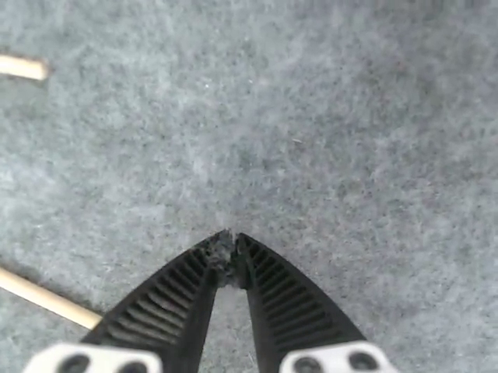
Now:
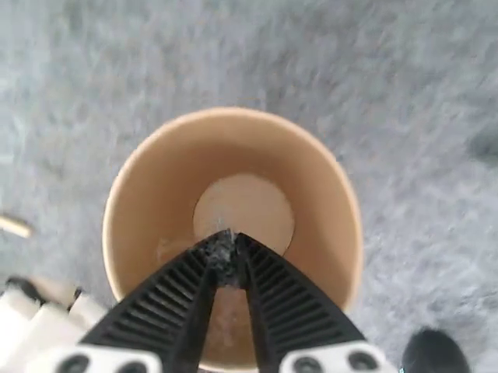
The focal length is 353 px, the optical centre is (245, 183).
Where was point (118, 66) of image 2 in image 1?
[372, 96]
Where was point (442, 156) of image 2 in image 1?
out of view
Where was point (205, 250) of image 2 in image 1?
on the gripper
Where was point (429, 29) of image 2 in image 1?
out of view
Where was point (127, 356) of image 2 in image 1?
on the gripper
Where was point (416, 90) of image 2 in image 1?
out of view
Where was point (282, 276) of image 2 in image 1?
on the gripper
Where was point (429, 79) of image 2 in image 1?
out of view
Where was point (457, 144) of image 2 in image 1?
out of view
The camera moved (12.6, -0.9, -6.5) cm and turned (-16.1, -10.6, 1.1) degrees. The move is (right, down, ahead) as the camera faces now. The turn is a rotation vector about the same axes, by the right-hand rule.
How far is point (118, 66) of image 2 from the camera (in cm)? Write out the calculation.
In image 1: (372, 96)
Lens distortion: small
Without the rotation = (372, 96) rotated by (16.1, 10.6, -1.1) degrees = (472, -40)
Shift in x = 472 - 118 = 354 px
Pixels from centre = 472 - 245 = 227 px
Depth = (focal length * move right - pixels from centre * move ahead) / shift = (353 * 12.6 - 227 * (-6.5)) / 354 = (4447.8 - (-1475.5)) / 354 = 5923.3 / 354 = 16.7 cm
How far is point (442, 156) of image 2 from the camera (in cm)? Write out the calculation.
In image 1: out of view, so can't triangulate
Depth by eye ≈ 17.0 cm
